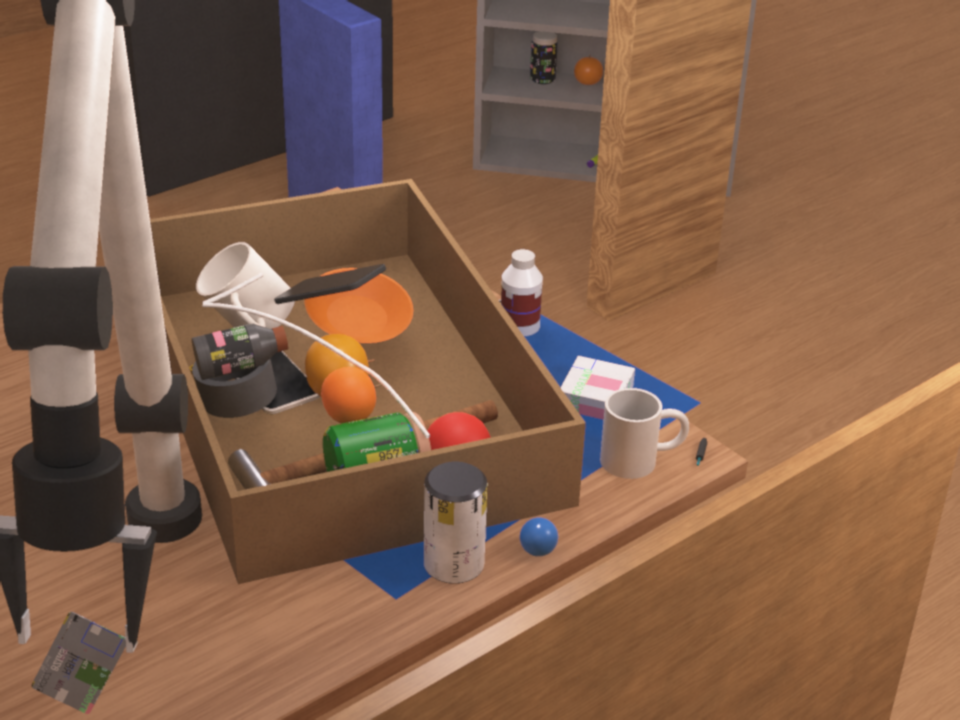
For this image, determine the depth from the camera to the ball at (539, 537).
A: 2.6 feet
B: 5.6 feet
B
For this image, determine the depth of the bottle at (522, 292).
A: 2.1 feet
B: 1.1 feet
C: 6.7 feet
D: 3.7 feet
C
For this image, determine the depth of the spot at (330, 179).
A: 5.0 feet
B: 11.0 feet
B
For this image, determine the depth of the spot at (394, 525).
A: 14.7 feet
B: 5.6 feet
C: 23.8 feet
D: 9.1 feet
B
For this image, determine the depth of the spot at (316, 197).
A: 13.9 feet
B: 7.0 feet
B
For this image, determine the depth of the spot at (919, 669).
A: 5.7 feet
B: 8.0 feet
B
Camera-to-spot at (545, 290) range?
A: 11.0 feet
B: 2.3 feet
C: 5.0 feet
A
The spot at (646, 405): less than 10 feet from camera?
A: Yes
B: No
A
